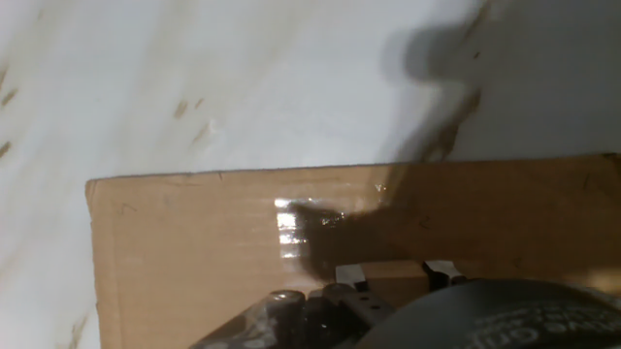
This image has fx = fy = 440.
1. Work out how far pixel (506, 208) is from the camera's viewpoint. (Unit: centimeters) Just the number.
22.8
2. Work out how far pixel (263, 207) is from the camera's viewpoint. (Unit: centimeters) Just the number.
23.9
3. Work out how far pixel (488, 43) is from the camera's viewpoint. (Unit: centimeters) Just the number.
22.8
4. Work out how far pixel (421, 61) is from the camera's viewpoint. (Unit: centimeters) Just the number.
23.1
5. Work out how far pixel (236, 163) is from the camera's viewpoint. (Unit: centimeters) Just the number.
24.1
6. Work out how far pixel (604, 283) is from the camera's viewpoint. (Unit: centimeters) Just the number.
22.6
